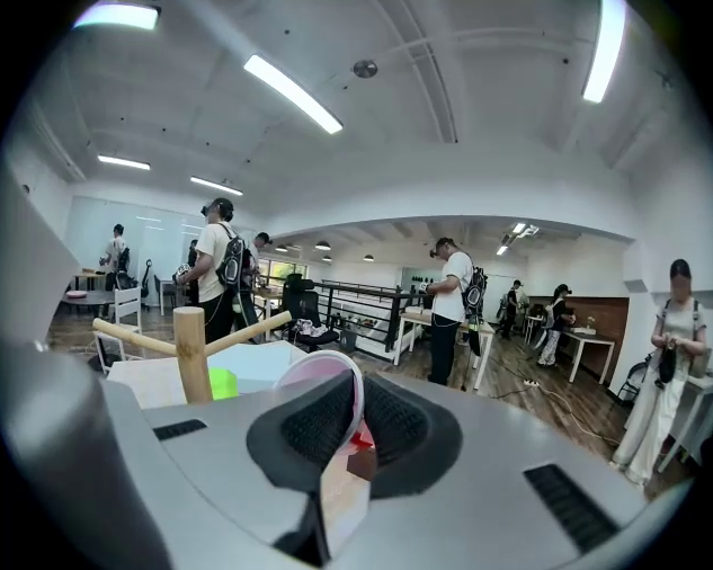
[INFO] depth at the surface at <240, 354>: 53 cm.
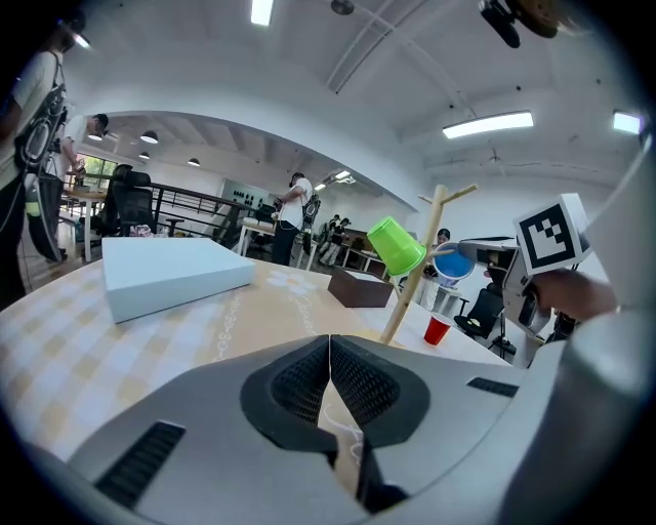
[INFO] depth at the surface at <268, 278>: 50 cm.
